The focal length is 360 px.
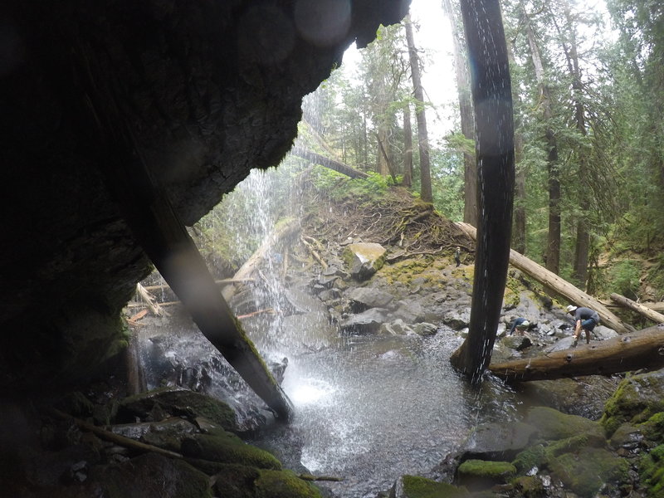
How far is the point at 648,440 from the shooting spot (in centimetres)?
418

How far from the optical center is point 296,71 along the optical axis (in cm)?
415

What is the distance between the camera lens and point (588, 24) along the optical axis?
13.6 metres

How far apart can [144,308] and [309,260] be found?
6.60 meters

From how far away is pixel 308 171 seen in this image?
2045 centimetres

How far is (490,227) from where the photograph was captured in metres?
6.01

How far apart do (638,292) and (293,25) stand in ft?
55.5

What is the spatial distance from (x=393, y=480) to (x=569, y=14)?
1716 cm

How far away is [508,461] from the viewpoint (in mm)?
4480

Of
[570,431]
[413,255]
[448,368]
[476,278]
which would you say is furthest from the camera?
[413,255]

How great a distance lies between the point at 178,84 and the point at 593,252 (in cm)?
1699

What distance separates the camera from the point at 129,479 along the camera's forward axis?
127 inches

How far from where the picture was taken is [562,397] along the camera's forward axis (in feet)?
20.9

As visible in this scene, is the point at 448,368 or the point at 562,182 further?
the point at 562,182

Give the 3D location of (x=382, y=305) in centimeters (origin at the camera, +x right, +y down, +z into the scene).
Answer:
(157, 175, 1138)

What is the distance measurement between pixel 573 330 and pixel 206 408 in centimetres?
871

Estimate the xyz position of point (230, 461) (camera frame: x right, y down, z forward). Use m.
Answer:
(-1.11, 2.32, 3.99)

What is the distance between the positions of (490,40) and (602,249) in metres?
17.8

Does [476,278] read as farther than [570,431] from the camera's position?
Yes

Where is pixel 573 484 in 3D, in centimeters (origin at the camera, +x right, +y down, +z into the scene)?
(252, 246, 381)

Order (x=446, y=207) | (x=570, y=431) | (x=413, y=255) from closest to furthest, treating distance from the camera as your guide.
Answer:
(x=570, y=431)
(x=413, y=255)
(x=446, y=207)

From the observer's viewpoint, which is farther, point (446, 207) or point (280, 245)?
point (446, 207)

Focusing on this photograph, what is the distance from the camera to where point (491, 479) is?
409 cm
